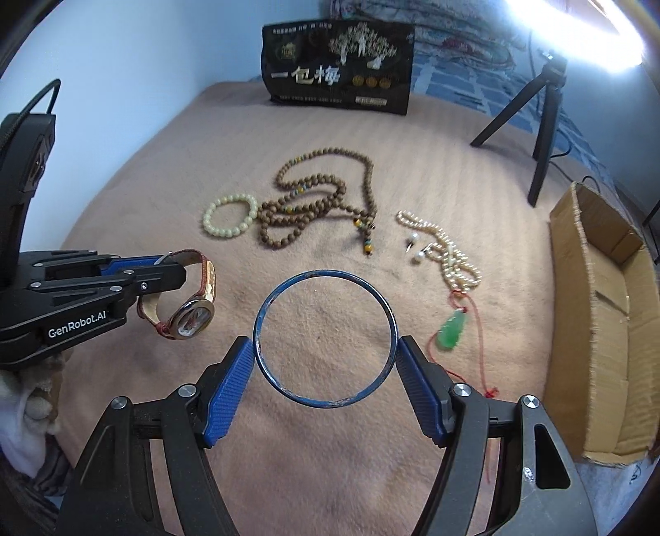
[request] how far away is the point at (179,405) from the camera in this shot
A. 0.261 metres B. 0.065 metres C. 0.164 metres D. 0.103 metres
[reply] B
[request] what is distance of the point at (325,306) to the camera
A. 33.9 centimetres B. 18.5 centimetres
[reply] B
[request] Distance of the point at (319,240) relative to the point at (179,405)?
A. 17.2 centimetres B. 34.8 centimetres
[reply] A
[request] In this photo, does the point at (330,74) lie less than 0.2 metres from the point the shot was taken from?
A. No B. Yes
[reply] A
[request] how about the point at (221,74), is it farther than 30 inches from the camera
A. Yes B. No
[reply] B
